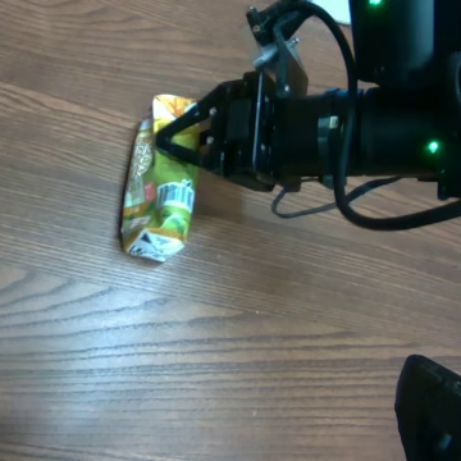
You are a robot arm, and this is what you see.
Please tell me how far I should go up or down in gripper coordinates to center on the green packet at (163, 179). Down by 1.3 in
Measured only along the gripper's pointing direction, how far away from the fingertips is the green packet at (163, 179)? Around 9.3 in
